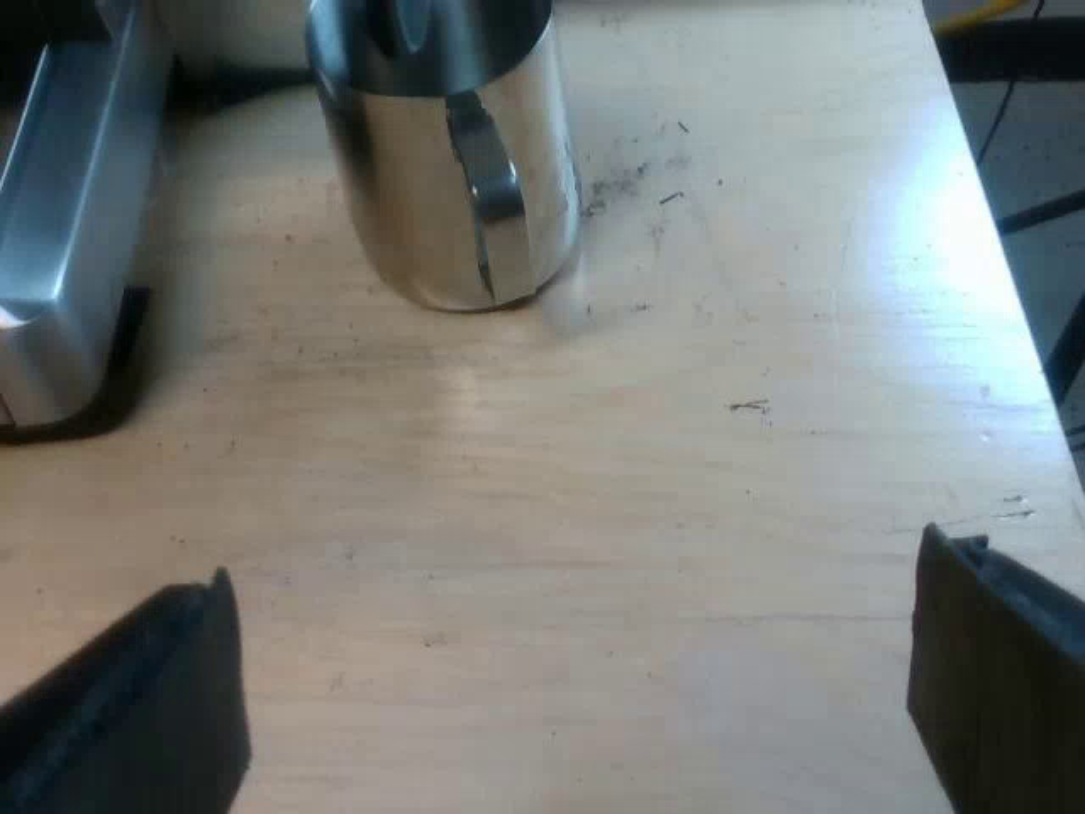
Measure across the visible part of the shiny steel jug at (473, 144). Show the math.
Actual size: about 7.1 cm
Edges: (341, 165), (568, 129)
Size in pixels = sqrt((568 - 341)^2 + (165 - 129)^2) = 230 px
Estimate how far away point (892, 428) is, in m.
0.32
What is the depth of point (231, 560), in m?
0.31
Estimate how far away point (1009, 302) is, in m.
0.34
